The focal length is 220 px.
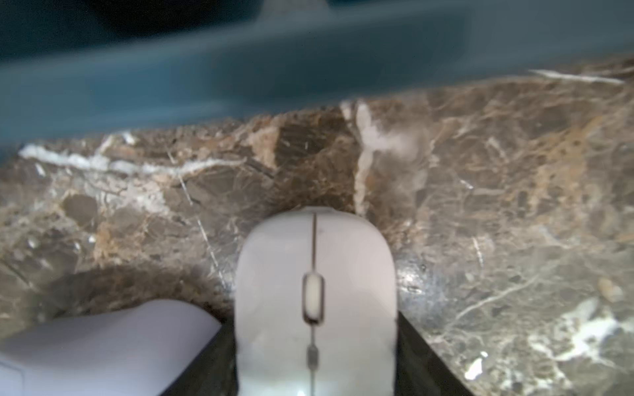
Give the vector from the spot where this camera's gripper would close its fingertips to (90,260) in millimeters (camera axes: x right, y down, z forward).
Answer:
(-102, -24, 5)

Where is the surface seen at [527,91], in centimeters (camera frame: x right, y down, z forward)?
(7.3, -3.4, 7.6)

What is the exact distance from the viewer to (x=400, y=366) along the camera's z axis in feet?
0.25

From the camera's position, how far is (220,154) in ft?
0.28

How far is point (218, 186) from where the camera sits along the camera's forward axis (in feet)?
0.29

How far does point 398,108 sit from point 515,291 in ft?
0.28

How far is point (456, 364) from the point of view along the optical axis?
10.0cm

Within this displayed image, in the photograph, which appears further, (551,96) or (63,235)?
(63,235)

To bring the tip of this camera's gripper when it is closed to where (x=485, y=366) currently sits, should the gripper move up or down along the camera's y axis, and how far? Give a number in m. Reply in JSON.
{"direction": "down", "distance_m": 0.020}

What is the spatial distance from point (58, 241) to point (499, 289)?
7.54 inches

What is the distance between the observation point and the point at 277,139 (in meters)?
0.08

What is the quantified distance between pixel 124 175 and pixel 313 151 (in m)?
0.08

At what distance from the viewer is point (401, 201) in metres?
0.09

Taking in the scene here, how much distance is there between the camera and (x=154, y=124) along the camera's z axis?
3.38 inches

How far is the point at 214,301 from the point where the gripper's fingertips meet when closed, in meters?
0.05

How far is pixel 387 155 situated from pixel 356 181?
14mm

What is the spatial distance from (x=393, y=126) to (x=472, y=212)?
0.144 feet

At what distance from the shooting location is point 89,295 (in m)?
0.10

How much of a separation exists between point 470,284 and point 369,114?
0.08m

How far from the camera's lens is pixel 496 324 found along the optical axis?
95 millimetres

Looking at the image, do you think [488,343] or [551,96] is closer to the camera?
[551,96]

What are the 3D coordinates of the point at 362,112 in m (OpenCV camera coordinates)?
(0.017, -0.029, 0.081)

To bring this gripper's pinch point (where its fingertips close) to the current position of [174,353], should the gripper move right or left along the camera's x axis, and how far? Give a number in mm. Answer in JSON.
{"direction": "left", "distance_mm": 54}

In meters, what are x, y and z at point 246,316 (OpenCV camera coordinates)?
(-0.022, 0.036, 0.072)
